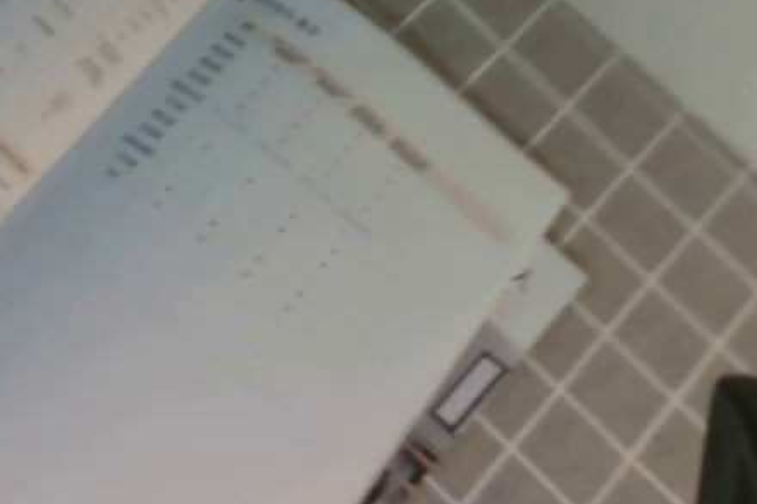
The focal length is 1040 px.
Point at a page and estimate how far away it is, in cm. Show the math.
Pixel: (190, 351)
Edges: (52, 175), (372, 475)
Size in pixels = √((372 − 52)² + (475 − 175)²) = 439 px
Physical size ≈ 19.9 cm
Depth = focal length × physical size ÷ size in pixels = 1040 × 19.9 ÷ 439 = 47.1 cm
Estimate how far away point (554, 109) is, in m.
0.543
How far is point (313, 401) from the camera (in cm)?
47.6
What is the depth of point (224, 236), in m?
0.485
